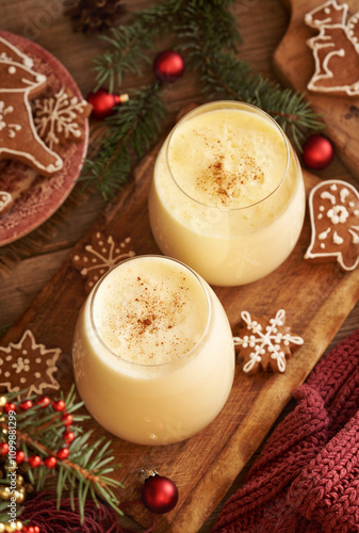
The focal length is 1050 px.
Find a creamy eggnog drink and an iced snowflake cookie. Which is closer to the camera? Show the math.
Creamy eggnog drink: pixel (152, 352), depth ≈ 61.1 cm
Iced snowflake cookie: pixel (265, 342), depth ≈ 69.9 cm
Comparison: 61.1 < 69.9
Answer: creamy eggnog drink
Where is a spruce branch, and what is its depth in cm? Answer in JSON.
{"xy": [126, 139], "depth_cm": 75.6}
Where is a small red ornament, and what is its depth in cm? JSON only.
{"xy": [104, 103], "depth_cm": 75.4}
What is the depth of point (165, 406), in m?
0.62
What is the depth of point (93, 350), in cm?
61.4
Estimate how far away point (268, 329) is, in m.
0.70
